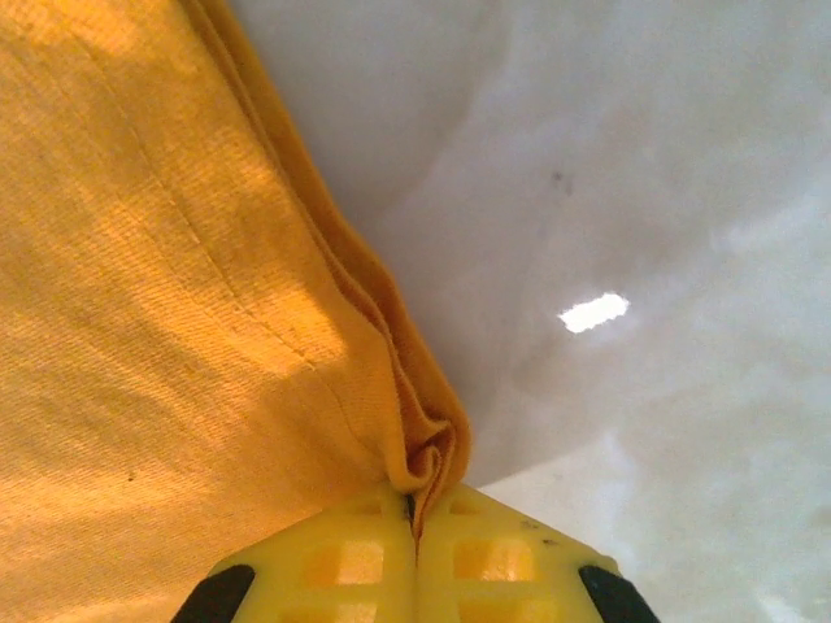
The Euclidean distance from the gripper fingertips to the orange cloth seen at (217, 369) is 4 centimetres.
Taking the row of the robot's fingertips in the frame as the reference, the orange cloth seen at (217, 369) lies above it.
